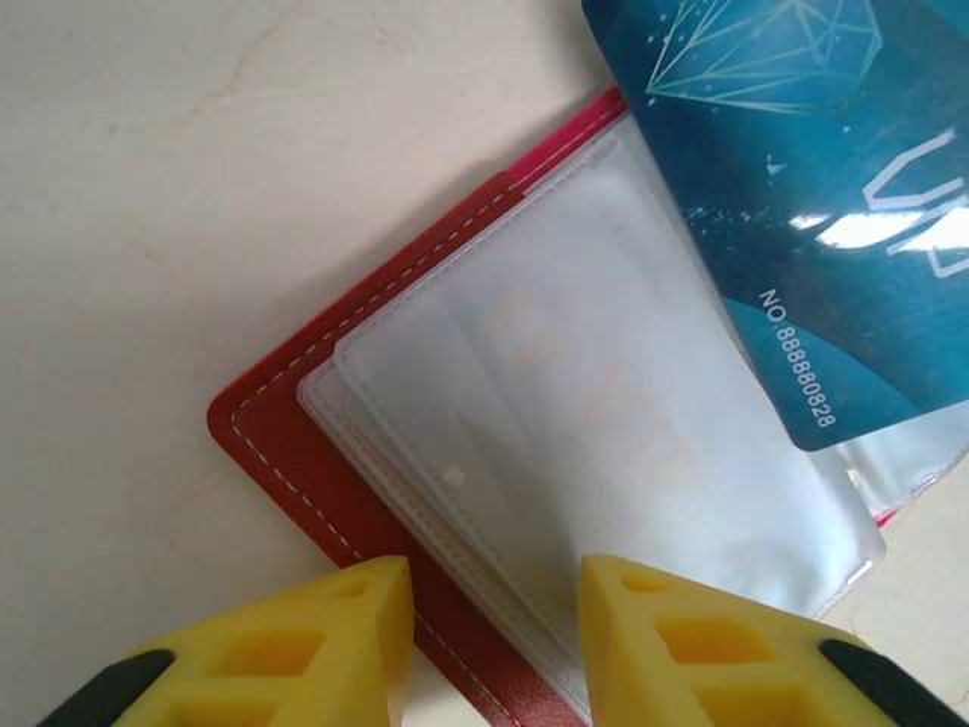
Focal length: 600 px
Query: To have my jaws aim straight at the blue credit card located at 806,121, which way in my camera view: up or down? Use a full sentence.
Result: To face the blue credit card located at 806,121 head-on, the arm should shift in its camera frame up.
Query: For the next grasp on the blue credit card located at 806,121, shift left or shift right? Use a full sentence.
Result: The side of the gripper that the blue credit card located at 806,121 is on is the right.
